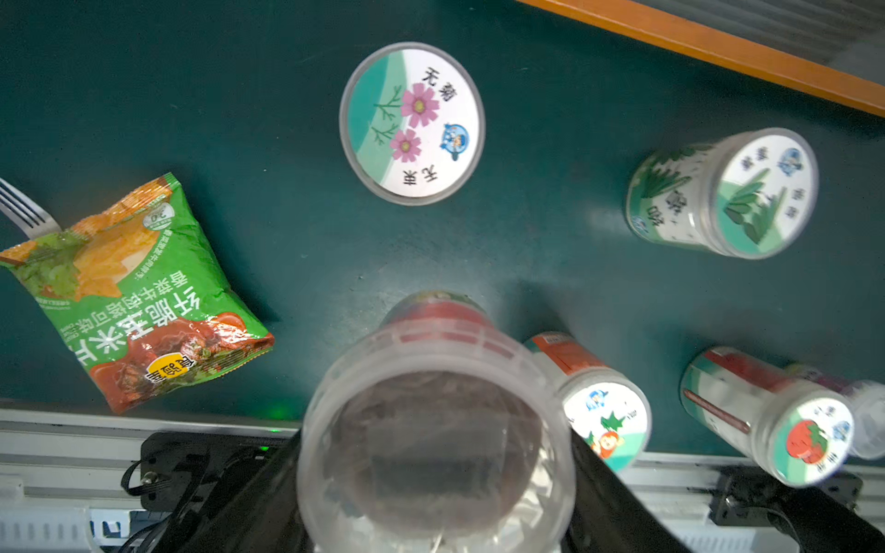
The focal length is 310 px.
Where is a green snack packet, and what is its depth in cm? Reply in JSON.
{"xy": [124, 279], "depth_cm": 21.6}
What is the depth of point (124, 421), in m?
0.27
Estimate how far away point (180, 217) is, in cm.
22.6
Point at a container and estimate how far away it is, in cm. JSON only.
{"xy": [726, 197], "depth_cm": 20.9}
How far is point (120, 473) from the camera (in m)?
0.28
